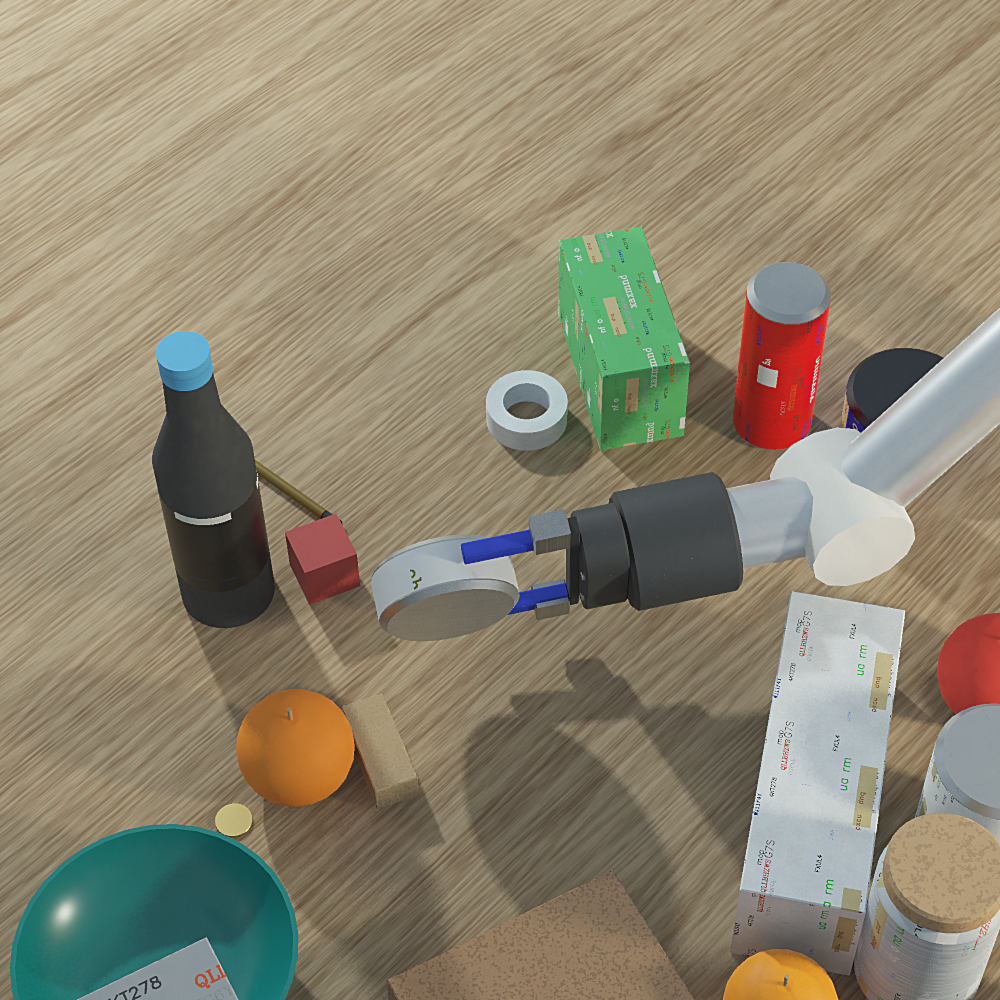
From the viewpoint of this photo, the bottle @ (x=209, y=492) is 4.2 feet away.
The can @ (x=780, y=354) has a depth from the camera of 4.6 feet.
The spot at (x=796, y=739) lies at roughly 4.1 feet from the camera.
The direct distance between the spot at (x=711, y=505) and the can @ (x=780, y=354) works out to 0.5 feet.
